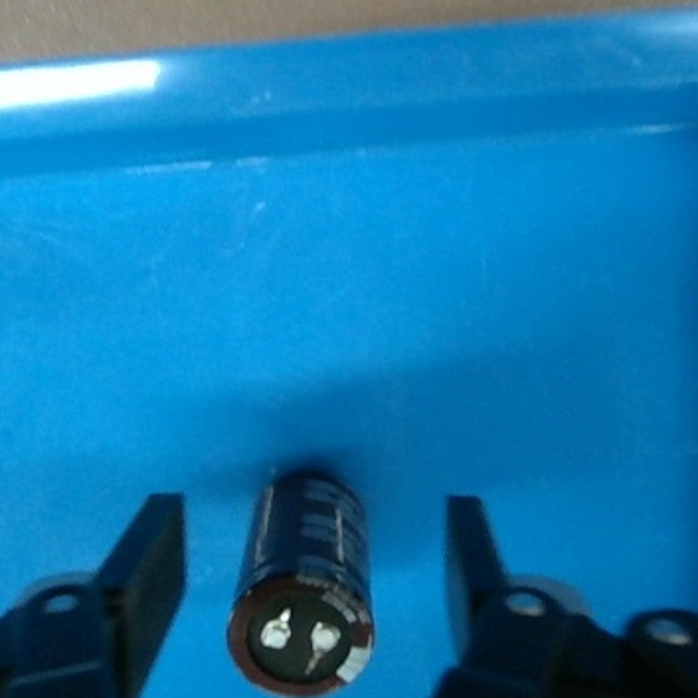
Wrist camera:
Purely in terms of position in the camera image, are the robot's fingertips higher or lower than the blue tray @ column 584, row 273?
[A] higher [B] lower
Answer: [B] lower
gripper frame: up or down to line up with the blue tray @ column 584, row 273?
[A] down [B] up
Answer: [B] up
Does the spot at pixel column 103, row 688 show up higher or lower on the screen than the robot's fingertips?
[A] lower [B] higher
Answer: [A] lower
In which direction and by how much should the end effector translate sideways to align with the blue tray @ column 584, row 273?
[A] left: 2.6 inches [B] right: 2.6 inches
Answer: [B] right: 2.6 inches
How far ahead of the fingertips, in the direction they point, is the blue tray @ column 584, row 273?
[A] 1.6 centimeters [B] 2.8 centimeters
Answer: [B] 2.8 centimeters
